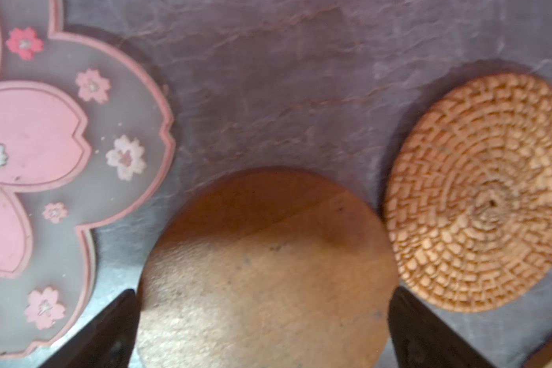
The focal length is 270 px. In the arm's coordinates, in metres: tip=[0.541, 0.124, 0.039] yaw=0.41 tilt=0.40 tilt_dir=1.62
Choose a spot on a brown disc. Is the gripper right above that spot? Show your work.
Brown disc: pixel (267, 237)
Spot straight below the gripper: (257, 290)
Error right in the image ≈ 0.003 m
Error up in the image ≈ 0.020 m
Image right, in the arm's axes = (cos(yaw), sin(yaw)) = (cos(0.41), sin(0.41)) = (0.917, 0.399)
Image up, in the arm's axes = (-sin(yaw), cos(yaw)) = (-0.399, 0.917)
Move = error right × image right + error up × image up = 0.003 × (0.917, 0.399) + 0.020 × (-0.399, 0.917) = (-0.005, 0.020) m
New position = tip + move = (0.541, 0.124) + (-0.005, 0.020) = (0.536, 0.144) m
Distance to move = √((-0.005)² + 0.020²) = 0.021 m
Lined up (within 0.02 m)? 0.021 ≥ 0.02, so no
